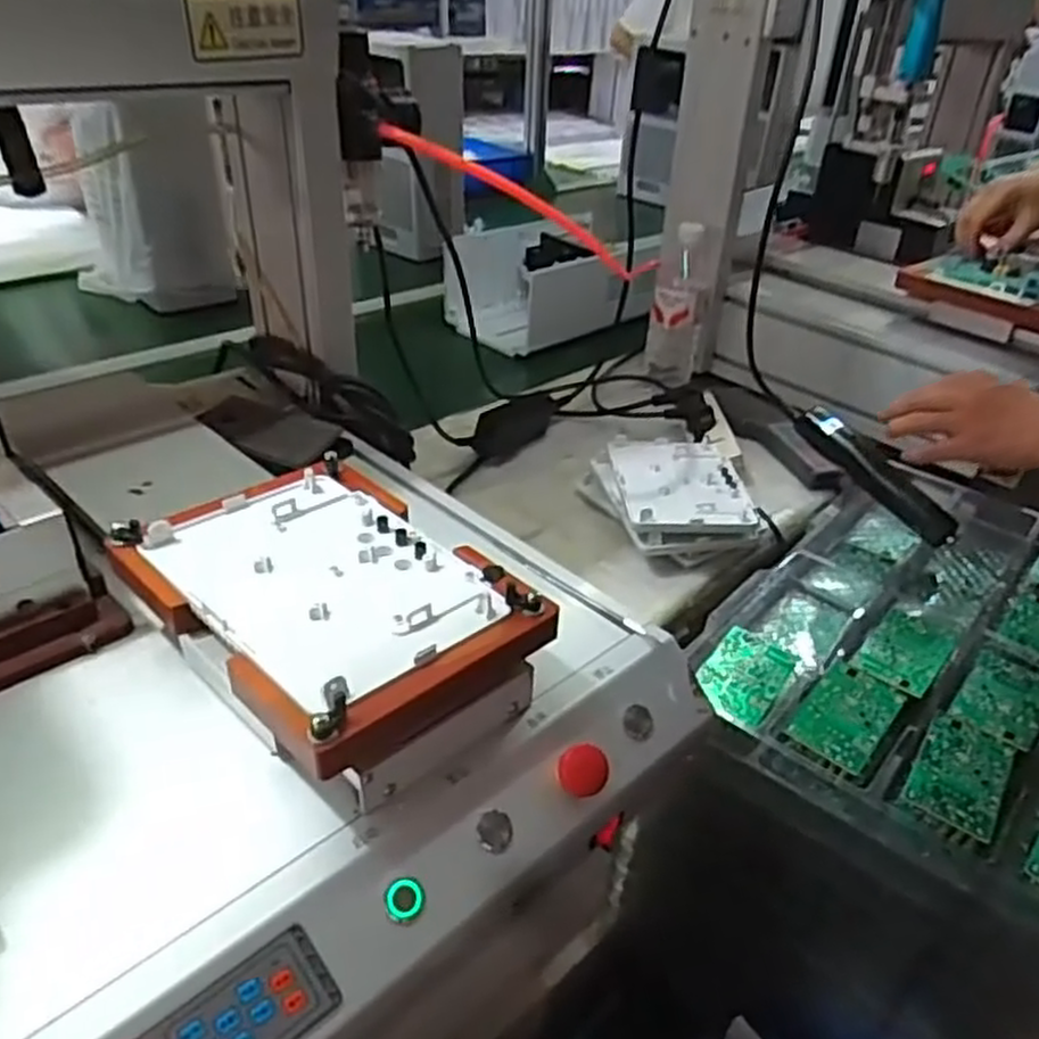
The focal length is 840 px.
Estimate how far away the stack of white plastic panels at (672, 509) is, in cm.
92.0
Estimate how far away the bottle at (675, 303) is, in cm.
112.6
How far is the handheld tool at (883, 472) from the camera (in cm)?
87.4
